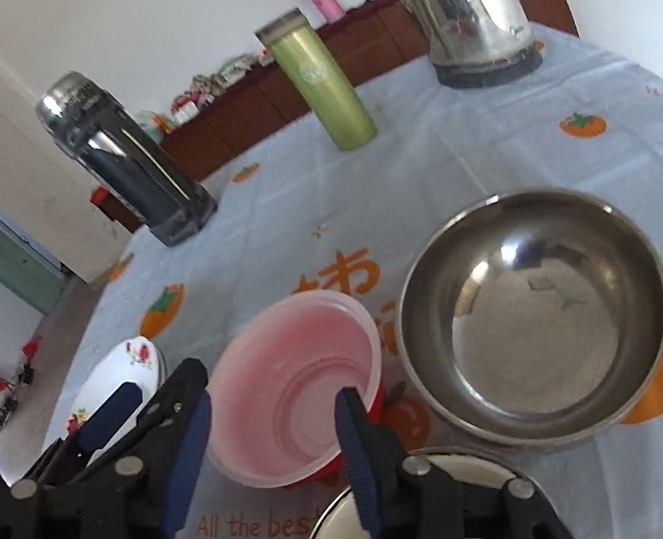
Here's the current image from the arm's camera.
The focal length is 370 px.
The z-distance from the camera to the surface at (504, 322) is 6.5 in.
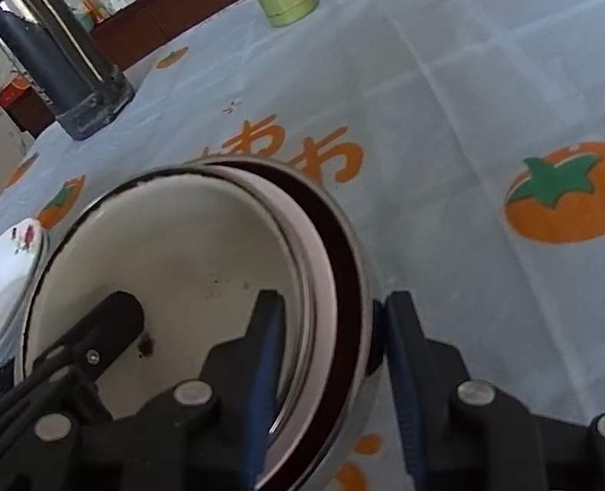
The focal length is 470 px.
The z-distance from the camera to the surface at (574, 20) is 9.1 in.
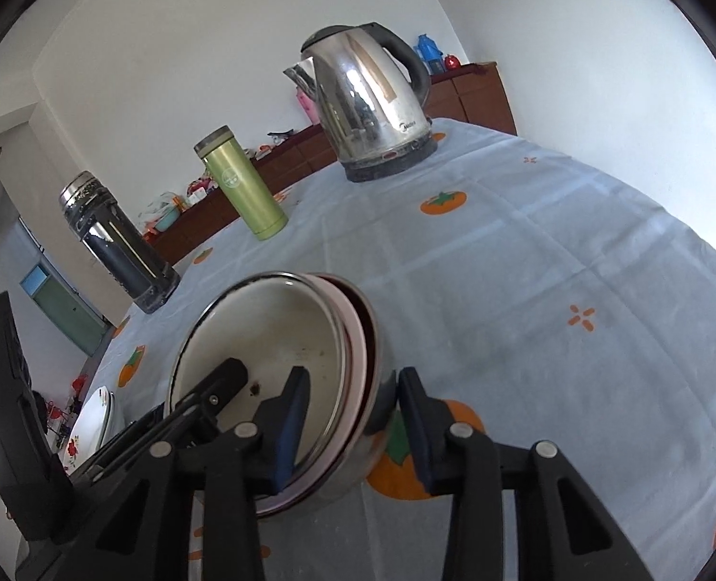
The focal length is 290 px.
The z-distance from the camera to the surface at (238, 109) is 75.2 in.
